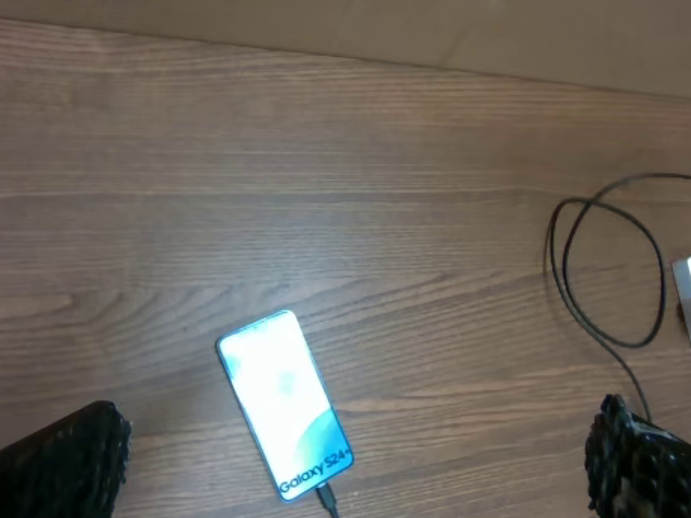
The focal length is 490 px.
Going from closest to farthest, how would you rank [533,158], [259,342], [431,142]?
[259,342]
[431,142]
[533,158]

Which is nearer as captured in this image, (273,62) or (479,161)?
(273,62)

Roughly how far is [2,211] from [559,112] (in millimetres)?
644

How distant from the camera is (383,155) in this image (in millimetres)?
548

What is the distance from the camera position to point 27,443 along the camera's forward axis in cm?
7.7

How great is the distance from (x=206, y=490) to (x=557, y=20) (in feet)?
1.951

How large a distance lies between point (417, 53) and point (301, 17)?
0.490 ft

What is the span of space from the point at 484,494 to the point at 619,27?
21.57 inches

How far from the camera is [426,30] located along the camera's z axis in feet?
1.739

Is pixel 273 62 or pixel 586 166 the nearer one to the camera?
pixel 273 62

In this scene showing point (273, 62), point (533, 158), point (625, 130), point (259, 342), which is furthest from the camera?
point (625, 130)

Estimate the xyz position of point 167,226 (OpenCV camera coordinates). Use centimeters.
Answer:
(-16.4, -3.0, 45.9)

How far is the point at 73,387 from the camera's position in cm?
40.9

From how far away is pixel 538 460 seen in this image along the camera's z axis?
53.1 centimetres

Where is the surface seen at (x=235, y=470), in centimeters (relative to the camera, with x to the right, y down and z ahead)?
(-9.6, 18.6, 43.4)

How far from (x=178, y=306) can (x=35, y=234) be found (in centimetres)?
13.2

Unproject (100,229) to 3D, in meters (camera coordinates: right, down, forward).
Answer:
(-0.217, -0.026, 0.440)

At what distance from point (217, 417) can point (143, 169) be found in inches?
9.36

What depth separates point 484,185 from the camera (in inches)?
22.98

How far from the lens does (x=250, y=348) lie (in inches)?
17.76

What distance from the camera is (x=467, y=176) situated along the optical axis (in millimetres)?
579

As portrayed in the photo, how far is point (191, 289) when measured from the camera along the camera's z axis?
45.4 centimetres

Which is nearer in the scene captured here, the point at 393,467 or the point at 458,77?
the point at 393,467
